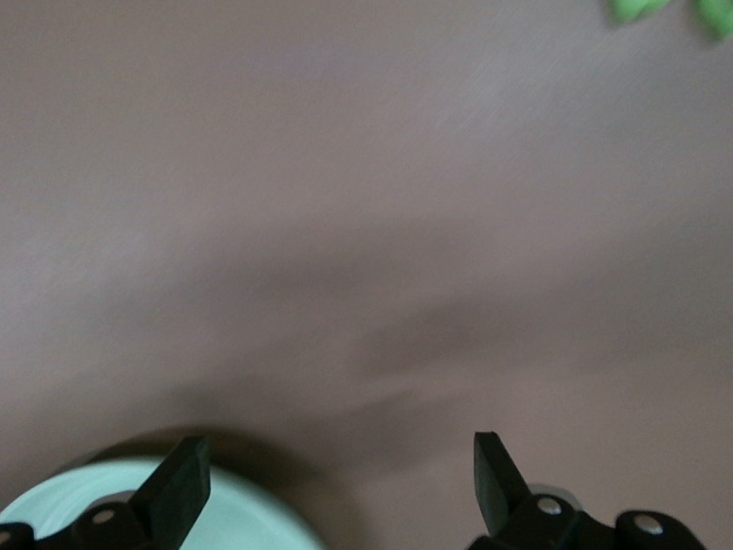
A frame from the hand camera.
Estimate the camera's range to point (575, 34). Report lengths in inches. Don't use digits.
Seven inches
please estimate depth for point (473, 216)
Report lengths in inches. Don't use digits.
Eight inches
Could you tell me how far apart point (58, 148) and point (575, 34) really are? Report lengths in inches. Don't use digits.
Nine inches
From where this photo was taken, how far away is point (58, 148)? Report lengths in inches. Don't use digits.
Eight inches
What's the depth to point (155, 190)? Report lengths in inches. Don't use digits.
Eight inches
